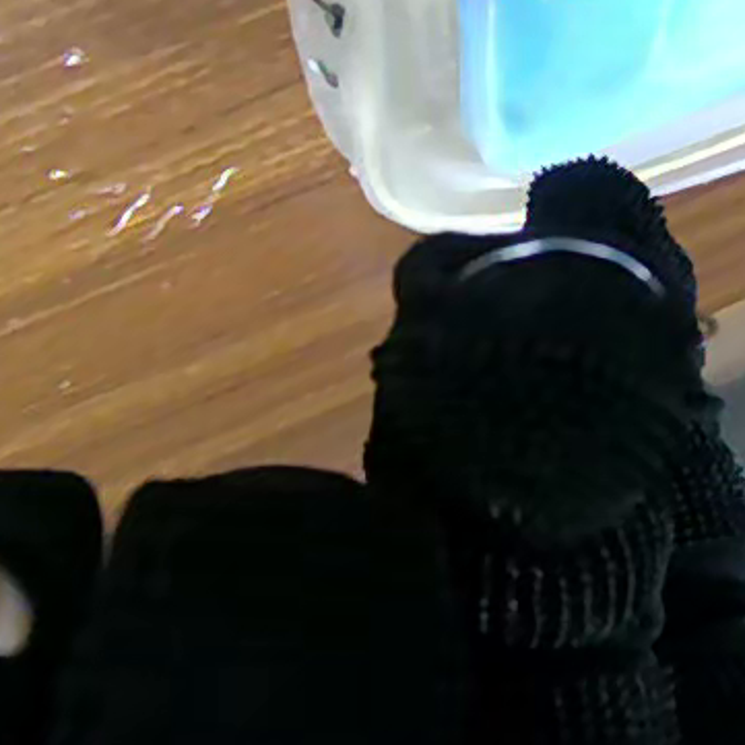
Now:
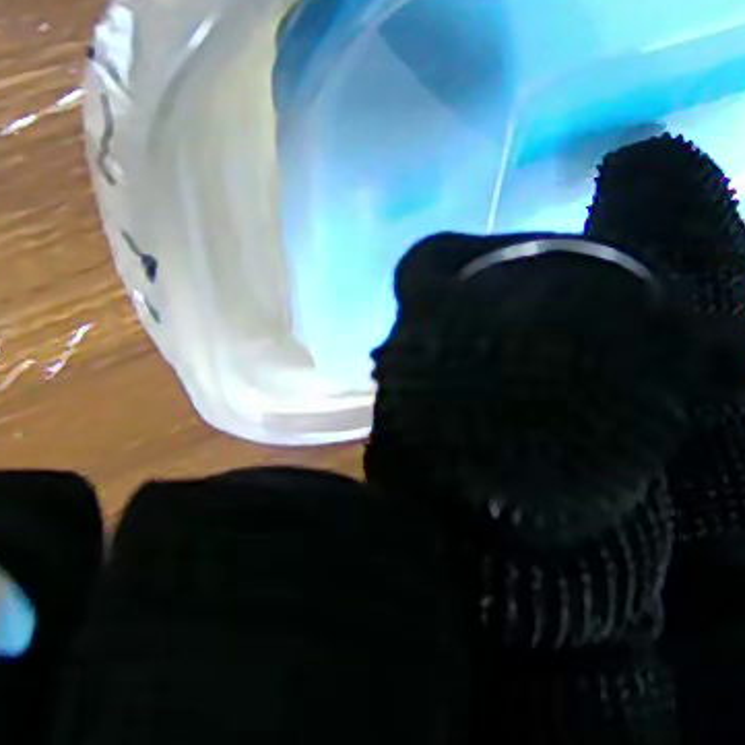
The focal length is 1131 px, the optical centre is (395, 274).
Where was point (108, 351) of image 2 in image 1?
[251, 195]
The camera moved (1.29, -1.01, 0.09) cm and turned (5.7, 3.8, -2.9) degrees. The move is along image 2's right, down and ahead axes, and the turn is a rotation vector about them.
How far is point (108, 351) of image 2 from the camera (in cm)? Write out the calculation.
In image 1: (251, 195)
Lens distortion: small
Without the rotation = (251, 195) rotated by (-5.7, -3.8, 2.9) degrees = (176, 298)
Disparity in x = 176 − 108 = 68 px
Pixels from centre = 176 − 395 = -219 px
Depth = (focal length × move right − pixels from centre × move ahead) ÷ disparity = (1131 × 1.29 − (-219) × 0.09) ÷ 68 = (1458.99 − (-19.71)) ÷ 68 = 1478.7 ÷ 68 = 21.7 cm
